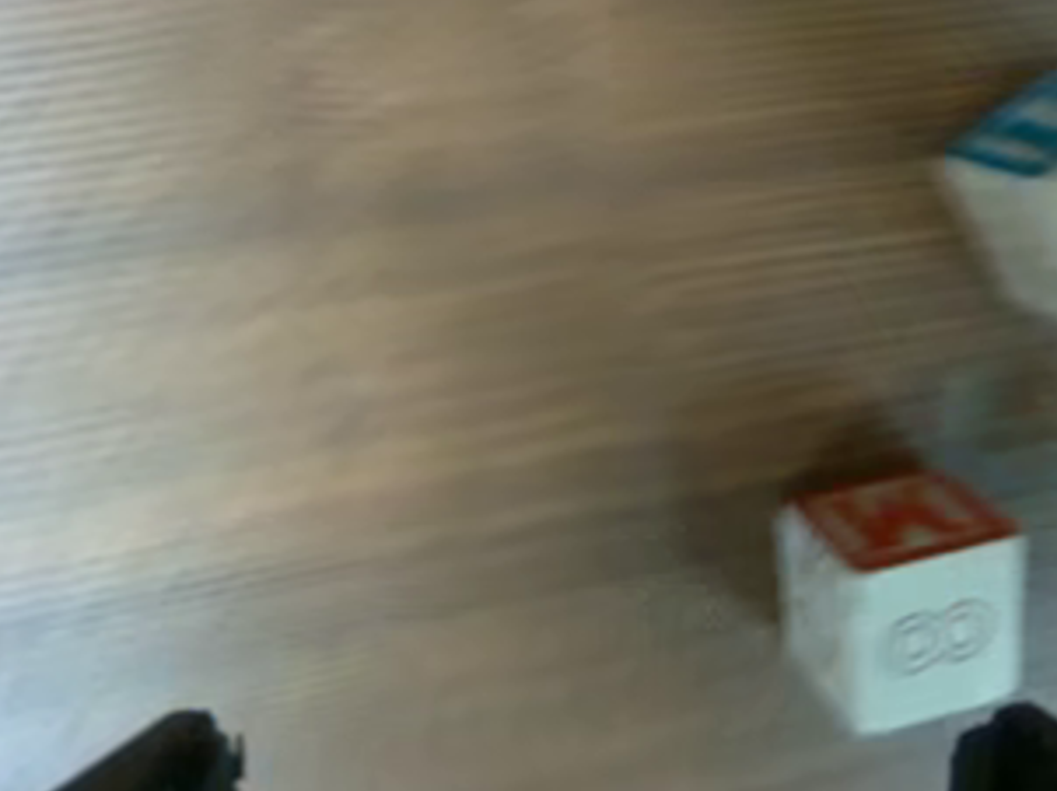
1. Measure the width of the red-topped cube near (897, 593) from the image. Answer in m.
0.044
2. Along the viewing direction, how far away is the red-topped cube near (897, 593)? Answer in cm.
17.9
